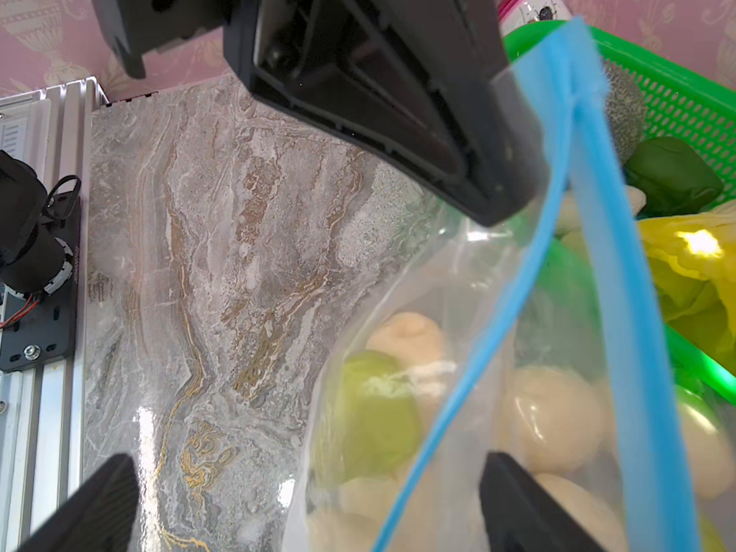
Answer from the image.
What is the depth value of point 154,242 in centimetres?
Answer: Approx. 46.1 cm.
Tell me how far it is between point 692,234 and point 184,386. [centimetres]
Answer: Approx. 43.7 cm.
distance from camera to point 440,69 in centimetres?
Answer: Approx. 8.5 cm.
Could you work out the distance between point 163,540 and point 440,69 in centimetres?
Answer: Approx. 39.4 cm.
